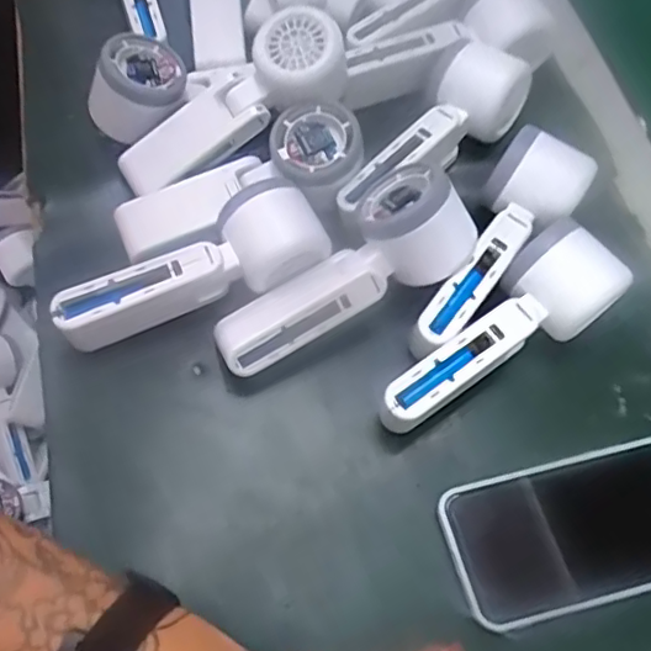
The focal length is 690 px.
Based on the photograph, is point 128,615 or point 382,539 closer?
point 128,615

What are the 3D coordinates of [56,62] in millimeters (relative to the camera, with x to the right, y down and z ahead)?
(-218, -213, 537)

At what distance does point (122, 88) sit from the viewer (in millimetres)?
432

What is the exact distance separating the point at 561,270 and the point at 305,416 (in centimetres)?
17.1

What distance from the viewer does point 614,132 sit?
499 mm

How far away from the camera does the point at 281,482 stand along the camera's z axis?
0.399 metres

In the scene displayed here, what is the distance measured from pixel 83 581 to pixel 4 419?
470mm

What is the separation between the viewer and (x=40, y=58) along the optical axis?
1.721ft

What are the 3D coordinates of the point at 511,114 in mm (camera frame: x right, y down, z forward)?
(126, -144, 473)

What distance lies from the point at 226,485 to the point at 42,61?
1.215 ft

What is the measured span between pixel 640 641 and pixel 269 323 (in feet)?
0.836

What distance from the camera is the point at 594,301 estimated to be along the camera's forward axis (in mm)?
404

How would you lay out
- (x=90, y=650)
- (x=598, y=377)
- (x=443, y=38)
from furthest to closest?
(x=443, y=38) > (x=598, y=377) > (x=90, y=650)

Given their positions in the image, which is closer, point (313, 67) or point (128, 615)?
point (128, 615)

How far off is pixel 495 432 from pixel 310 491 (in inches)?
4.44

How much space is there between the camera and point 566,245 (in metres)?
0.405

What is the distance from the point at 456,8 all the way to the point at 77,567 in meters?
0.435

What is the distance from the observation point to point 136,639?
0.938 ft

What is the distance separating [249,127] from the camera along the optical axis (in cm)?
43.5

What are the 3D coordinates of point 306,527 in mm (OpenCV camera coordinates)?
(-11, 112, 390)

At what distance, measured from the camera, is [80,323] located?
386 millimetres

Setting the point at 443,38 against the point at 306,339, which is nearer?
the point at 306,339

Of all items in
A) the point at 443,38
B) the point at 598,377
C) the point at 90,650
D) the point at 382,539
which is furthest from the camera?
the point at 443,38
